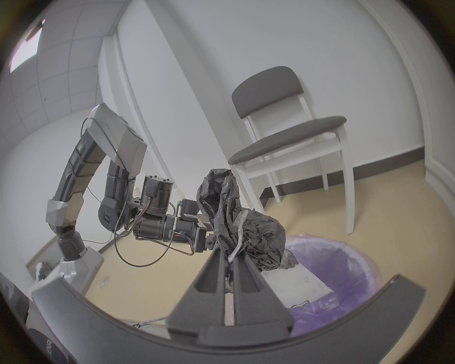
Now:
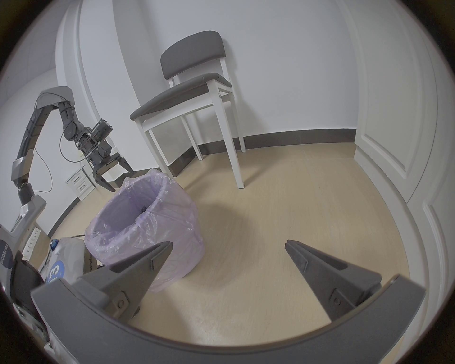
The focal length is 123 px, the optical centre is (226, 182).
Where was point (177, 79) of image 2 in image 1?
[251, 118]
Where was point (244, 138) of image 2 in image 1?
[328, 175]
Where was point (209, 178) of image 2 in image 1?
[305, 224]
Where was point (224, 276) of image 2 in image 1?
out of view
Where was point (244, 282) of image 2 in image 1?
out of view
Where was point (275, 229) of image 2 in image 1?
[395, 268]
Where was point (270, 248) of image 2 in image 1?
out of view
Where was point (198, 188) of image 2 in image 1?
hidden
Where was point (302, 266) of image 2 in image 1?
on the gripper
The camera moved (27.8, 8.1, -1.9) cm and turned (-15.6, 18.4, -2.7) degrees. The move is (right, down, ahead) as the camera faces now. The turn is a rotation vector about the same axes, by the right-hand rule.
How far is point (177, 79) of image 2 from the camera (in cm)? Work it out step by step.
In image 1: (251, 118)
Lens distortion: too large to triangulate
Depth ≈ 62.5 cm
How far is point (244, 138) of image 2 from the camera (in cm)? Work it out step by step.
In image 1: (328, 175)
Lens distortion: too large to triangulate
Depth ≈ 77.9 cm
